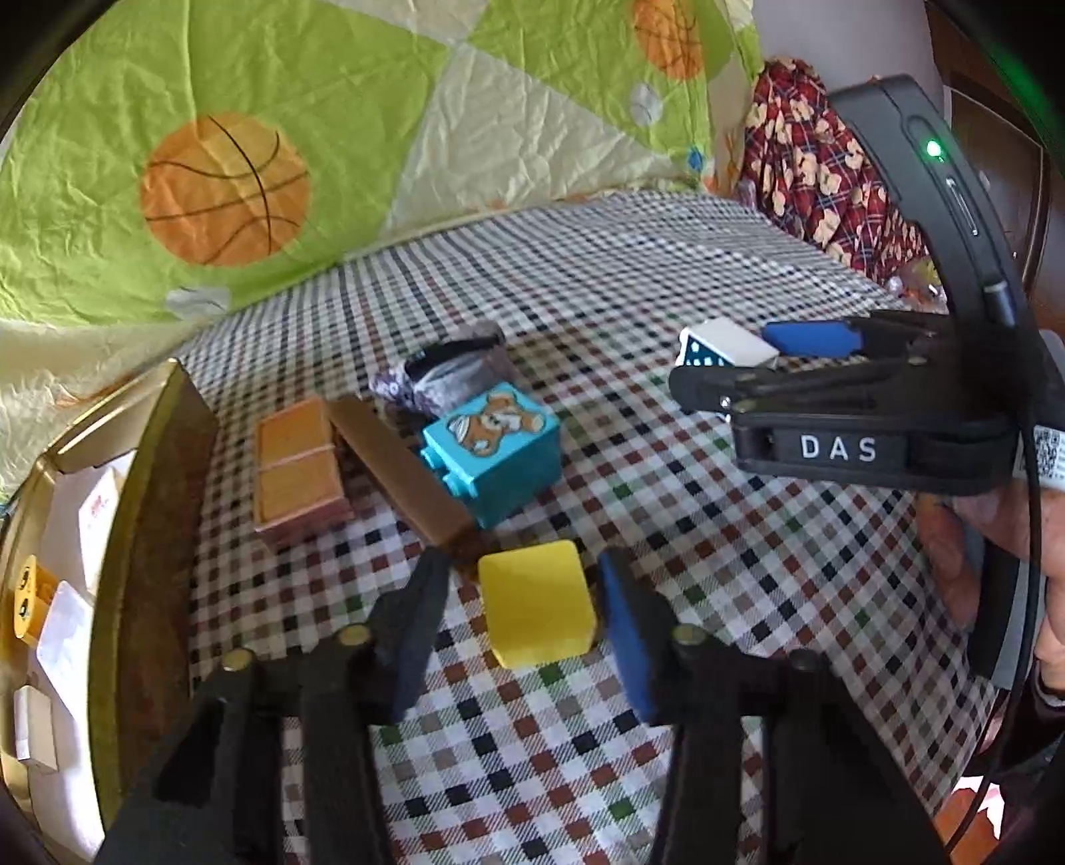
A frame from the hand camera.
1. If you faced the camera, which of your ears, right or left, would be nearer to the tan wooden box seen at 300,473?
Right.
2. Pushing the tan wooden box seen at 300,473 from its right side in the image, would it travel toward the edge or the middle of the photo?
The edge.
